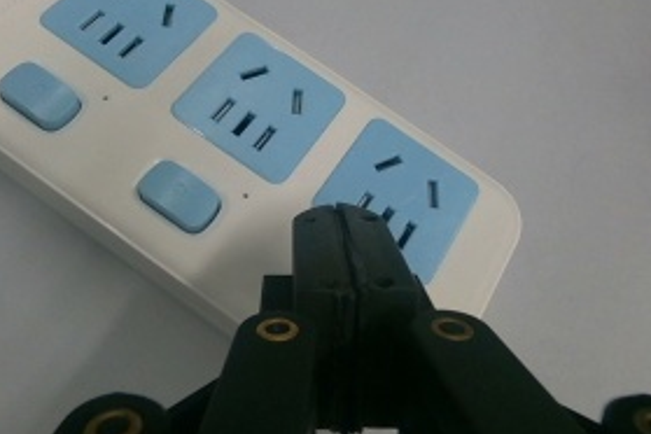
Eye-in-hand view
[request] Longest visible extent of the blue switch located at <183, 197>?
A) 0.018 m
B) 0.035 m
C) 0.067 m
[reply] A
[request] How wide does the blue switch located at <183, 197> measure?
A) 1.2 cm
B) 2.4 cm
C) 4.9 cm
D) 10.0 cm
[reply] A
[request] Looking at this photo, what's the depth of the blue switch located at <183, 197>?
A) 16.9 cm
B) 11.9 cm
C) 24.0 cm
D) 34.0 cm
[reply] B
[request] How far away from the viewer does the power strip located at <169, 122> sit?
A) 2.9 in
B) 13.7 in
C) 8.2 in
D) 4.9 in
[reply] D
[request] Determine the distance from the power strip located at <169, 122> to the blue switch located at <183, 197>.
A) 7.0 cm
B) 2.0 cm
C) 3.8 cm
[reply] B
